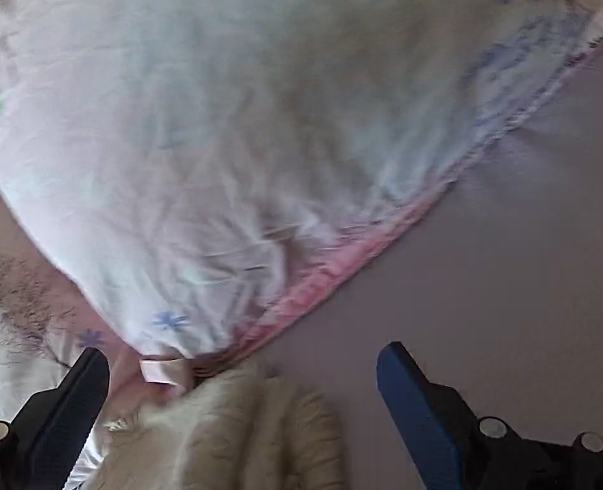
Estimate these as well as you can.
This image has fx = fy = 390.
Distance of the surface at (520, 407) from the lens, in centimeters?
12.0 cm.

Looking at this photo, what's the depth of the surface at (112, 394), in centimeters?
31.4 cm.

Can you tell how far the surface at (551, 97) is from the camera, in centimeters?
18.3 cm.

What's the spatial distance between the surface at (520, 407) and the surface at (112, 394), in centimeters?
33.0 cm.

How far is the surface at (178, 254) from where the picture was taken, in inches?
8.6 in.

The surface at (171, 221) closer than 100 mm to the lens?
No.

